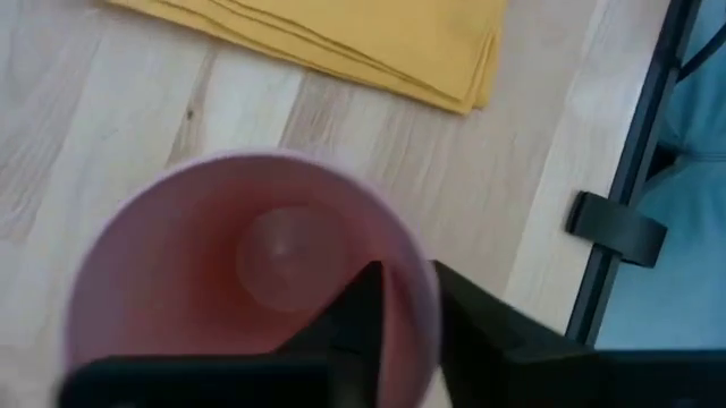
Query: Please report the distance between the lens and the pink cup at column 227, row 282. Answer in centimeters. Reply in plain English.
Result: In camera coordinates, the pink cup at column 227, row 282 has a depth of 14.4 cm.
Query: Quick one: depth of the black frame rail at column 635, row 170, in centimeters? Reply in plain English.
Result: In this image, the depth of the black frame rail at column 635, row 170 is roughly 20.9 cm.
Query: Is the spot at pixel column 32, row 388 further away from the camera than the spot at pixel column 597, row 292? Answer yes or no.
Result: no
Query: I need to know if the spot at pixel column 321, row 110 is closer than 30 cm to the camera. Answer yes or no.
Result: yes
